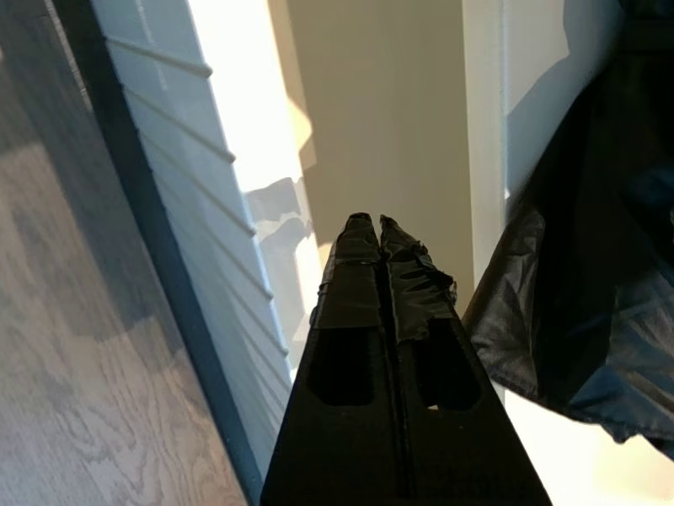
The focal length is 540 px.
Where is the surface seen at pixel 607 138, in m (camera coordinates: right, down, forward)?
(0.083, -0.035, 0.168)

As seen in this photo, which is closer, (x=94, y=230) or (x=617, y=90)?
(x=617, y=90)

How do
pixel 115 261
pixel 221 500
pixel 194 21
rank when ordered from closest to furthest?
pixel 194 21 → pixel 115 261 → pixel 221 500

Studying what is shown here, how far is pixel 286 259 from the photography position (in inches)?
6.13

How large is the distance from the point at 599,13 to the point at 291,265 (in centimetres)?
12.7

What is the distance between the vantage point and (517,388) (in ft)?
0.611

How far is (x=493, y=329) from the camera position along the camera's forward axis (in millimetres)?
179

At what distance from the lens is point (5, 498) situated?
578 mm

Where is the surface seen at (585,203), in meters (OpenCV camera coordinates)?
(0.079, -0.016, 0.175)

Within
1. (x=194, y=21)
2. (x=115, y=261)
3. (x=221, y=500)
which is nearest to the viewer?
(x=194, y=21)

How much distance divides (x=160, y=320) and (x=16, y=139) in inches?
9.22

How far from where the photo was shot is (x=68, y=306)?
0.540m

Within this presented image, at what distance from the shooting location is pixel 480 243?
211 millimetres

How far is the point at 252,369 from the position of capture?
239mm

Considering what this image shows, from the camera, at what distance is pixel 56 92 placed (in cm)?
46.5

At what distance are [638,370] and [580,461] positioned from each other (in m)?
0.150

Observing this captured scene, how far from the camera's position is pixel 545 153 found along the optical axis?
0.189 m

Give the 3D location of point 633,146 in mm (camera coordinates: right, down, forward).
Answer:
(86, -31, 159)

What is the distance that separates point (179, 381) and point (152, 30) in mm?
542

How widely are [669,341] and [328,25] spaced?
0.591 feet

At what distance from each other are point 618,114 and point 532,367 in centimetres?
8.6

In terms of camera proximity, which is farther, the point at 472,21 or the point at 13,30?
the point at 13,30
